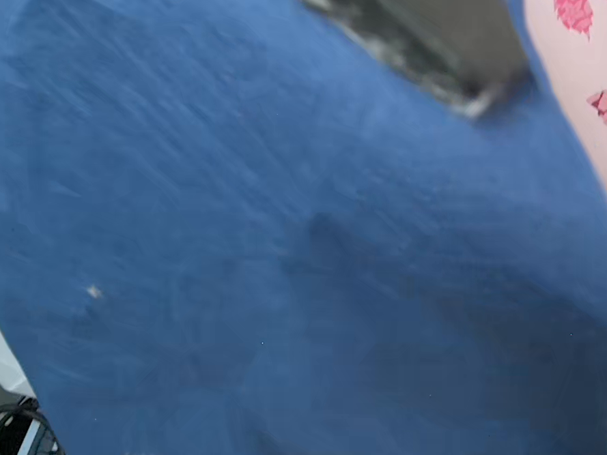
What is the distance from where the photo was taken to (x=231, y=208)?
0.256ft

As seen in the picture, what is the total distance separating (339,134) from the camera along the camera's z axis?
6.3 cm

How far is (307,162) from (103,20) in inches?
1.51

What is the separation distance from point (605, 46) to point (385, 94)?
577 millimetres

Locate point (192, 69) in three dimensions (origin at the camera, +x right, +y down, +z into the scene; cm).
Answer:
(-1.6, -2.2, 7.2)

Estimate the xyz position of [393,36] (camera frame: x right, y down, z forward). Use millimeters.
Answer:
(12, -23, 57)

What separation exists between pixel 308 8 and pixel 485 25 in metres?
0.02

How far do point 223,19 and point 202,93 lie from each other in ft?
0.04

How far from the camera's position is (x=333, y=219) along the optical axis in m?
0.07

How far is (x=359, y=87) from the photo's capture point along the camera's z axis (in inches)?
2.39

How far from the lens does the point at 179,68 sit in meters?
0.07

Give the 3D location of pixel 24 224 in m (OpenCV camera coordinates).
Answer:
(-0.056, -0.001, 0.105)

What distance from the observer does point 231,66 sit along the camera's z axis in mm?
68

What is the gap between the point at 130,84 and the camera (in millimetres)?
78

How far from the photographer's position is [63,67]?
0.08 m

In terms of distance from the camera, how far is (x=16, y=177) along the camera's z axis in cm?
10.1
